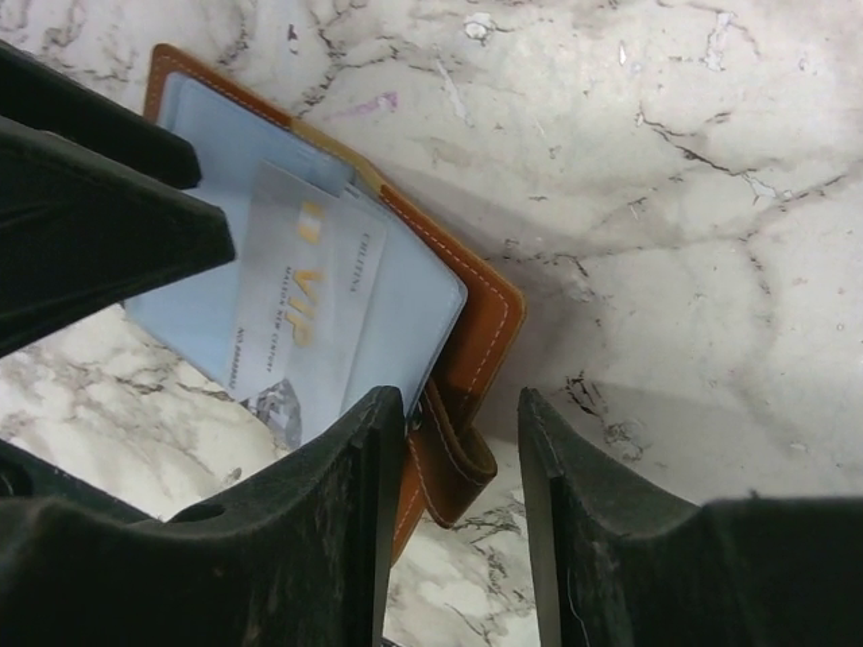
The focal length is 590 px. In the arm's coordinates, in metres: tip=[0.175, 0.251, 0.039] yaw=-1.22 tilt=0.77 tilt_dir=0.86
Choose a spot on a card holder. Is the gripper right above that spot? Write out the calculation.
Card holder: at (449, 464)
Spot straight below the gripper: (459, 401)
Gap right in the image ≈ 0.000 m
Gap up in the image ≈ -0.016 m
Image right, in the arm's axes = (cos(yaw), sin(yaw)) = (cos(-1.22), sin(-1.22)) = (0.344, -0.939)
Image up, in the arm's axes = (-sin(yaw), cos(yaw)) = (0.939, 0.344)
Move = gap right · image right + gap up · image up = 0.000 · (0.344, -0.939) + (-0.016) · (0.939, 0.344) = (-0.015, -0.006) m
Target = tip + move = (0.175, 0.251) + (-0.015, -0.006) = (0.160, 0.245) m
Distance to move = √((-0.015)² + (-0.006)²) = 0.016 m
Lined up (within 0.02 m)? 0.016 < 0.02, so yes
